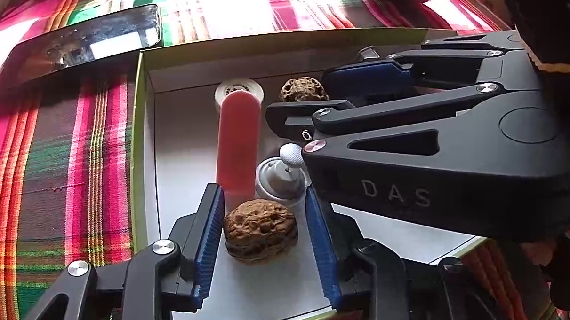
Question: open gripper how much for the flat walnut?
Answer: 2.8 cm

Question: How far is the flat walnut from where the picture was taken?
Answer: 10.3 cm

